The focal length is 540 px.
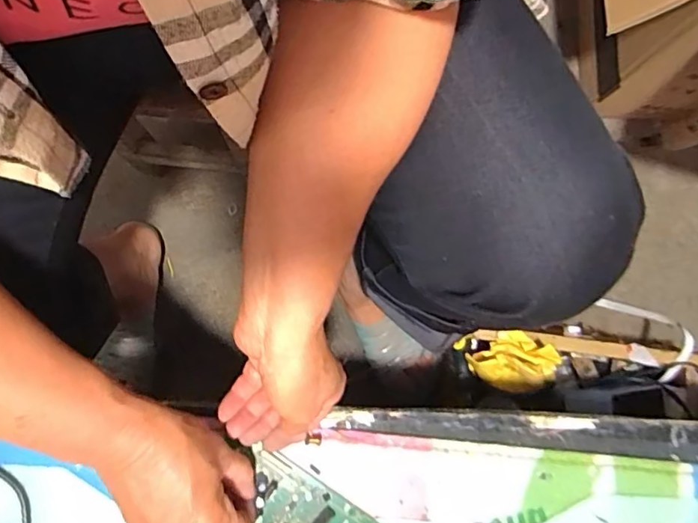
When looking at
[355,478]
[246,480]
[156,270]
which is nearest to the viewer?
[246,480]

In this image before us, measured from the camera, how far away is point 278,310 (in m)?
0.319

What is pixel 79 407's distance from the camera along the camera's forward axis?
28.6 cm

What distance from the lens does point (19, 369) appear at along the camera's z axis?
26.4 cm

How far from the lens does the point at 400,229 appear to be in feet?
1.108

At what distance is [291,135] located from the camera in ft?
0.946

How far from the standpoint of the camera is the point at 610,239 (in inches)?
11.67

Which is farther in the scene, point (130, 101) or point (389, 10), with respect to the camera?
point (130, 101)

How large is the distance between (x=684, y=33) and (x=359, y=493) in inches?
22.12

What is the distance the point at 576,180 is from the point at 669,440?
281mm

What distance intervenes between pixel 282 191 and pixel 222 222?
0.461 meters

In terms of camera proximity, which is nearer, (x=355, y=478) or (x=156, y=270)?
(x=355, y=478)

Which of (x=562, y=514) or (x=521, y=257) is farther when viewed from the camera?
(x=562, y=514)

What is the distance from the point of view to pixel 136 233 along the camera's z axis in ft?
2.111

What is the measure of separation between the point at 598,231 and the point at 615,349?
38.8cm

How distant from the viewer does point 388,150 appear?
0.300 meters

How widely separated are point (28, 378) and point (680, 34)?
0.674 metres

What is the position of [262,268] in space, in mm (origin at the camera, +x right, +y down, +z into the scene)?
(-53, 4, 319)

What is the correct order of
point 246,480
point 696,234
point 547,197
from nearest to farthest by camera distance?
1. point 547,197
2. point 246,480
3. point 696,234

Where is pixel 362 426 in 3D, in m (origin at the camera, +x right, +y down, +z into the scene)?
(0.010, 0.133, 0.426)

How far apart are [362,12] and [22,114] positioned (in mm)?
163

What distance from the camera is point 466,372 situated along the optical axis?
60.5 cm

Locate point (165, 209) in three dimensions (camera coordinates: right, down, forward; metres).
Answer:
(-0.254, -0.070, 0.727)
